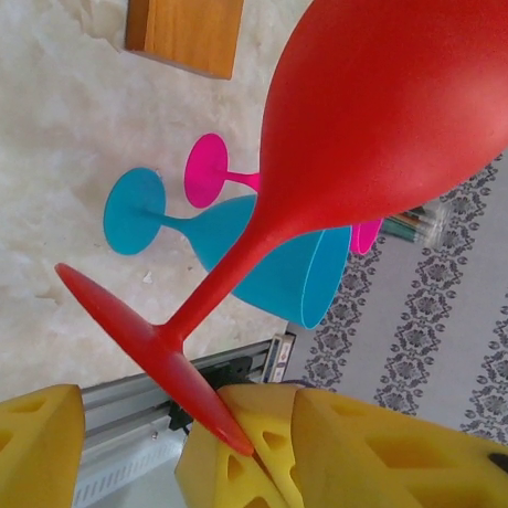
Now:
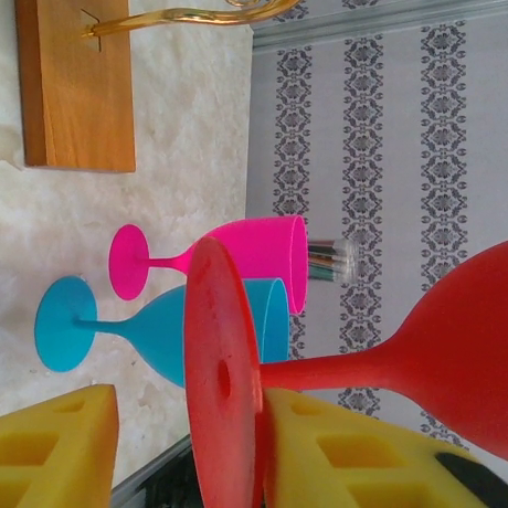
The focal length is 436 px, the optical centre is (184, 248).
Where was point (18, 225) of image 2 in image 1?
[107, 106]
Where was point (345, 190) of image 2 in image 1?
hidden
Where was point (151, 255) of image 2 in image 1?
[229, 169]
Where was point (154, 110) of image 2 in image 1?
[264, 21]
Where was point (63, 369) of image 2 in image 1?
[124, 252]
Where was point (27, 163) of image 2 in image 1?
[125, 47]
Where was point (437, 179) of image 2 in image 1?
out of view
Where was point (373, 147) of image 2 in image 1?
hidden
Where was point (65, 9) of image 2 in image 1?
out of view
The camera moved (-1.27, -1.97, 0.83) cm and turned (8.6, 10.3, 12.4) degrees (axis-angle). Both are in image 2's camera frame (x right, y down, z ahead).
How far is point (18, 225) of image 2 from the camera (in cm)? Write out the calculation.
In image 1: (107, 106)
Lens distortion: small
Corrected for the turn = (107, 106) rotated by (-8.6, -10.3, -12.4) degrees = (4, 198)
Disparity in y = 198 - 225 = -27 px
Pixels from centre = 198 - 248 = -50 px
Depth = (focal length · move down - pixels from centre · move ahead) / disparity = (436 · (-1.97) - (-50) · 0.83) / (-27) = (-858.92 - (-41.5)) / (-27) = -817.42 / (-27) = 30.3 cm
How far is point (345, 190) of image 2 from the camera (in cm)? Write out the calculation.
In image 1: hidden, so can't triangulate
Estimated depth ≈ 82.4 cm
